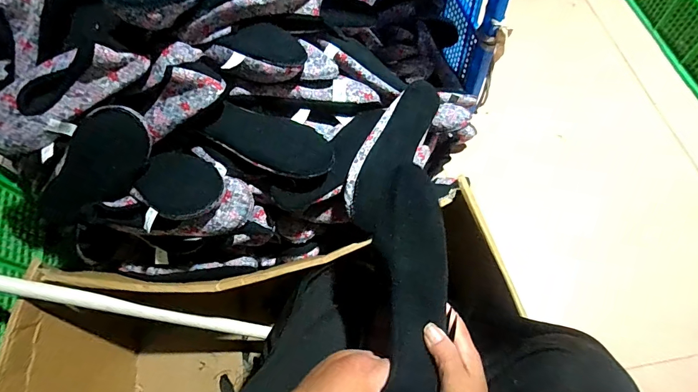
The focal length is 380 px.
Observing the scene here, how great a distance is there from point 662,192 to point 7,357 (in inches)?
57.43

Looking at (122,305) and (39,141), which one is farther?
(122,305)

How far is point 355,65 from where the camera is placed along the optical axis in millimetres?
701

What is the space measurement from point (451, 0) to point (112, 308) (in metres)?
0.97

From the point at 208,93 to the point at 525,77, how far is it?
120.6 centimetres

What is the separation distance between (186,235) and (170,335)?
393 millimetres

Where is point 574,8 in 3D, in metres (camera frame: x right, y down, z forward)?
(0.752, -0.624, 1.270)

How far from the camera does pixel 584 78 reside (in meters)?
1.24

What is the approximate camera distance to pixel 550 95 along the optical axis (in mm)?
1312

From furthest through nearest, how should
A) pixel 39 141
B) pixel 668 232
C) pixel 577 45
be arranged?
pixel 577 45 → pixel 668 232 → pixel 39 141

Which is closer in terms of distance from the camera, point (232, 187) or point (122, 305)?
point (232, 187)

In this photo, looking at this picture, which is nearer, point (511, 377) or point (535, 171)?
point (511, 377)

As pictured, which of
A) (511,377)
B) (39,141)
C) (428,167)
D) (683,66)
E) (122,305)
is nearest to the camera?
(511,377)

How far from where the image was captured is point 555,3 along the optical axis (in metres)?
1.31

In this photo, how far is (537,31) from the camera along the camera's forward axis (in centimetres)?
134.7

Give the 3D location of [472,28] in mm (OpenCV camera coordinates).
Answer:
(285, -386, 883)

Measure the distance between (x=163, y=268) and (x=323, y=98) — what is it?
0.38m

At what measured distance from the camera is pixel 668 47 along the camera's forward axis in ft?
3.73

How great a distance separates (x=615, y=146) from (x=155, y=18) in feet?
4.00

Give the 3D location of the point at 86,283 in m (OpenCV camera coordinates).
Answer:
(-0.421, 0.142, 0.622)

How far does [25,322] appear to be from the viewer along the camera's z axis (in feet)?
1.94

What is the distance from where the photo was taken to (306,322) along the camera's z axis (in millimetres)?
483

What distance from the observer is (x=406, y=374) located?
355 mm
